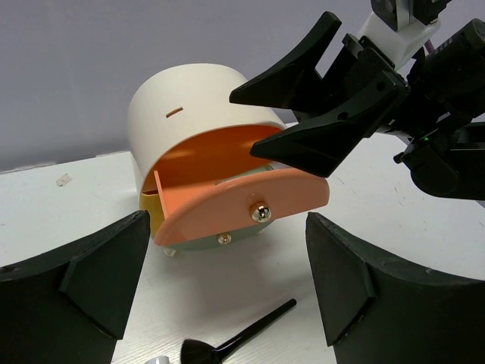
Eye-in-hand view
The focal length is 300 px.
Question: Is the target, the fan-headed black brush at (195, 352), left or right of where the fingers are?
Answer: Left

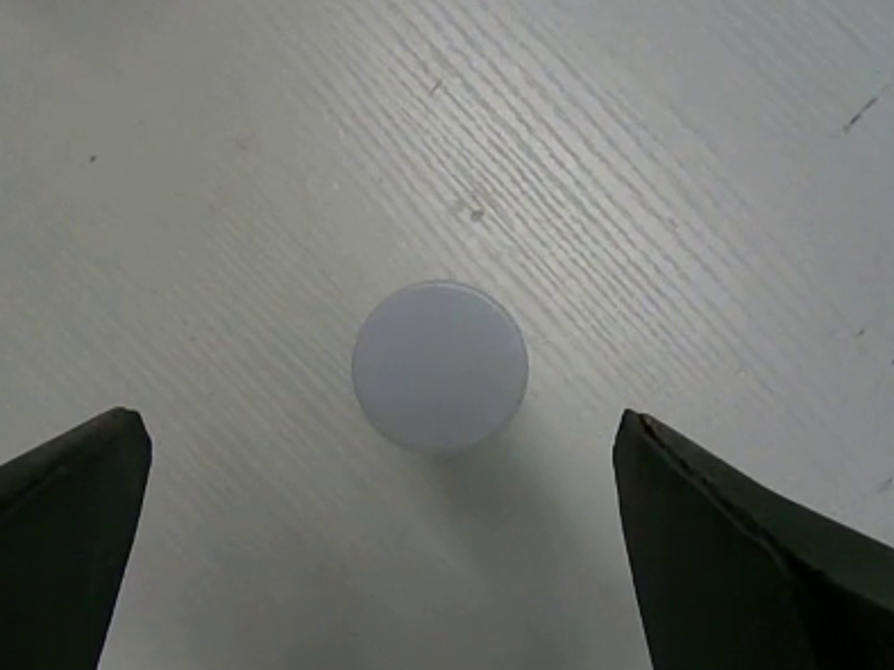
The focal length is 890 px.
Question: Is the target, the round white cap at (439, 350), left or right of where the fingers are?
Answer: Right

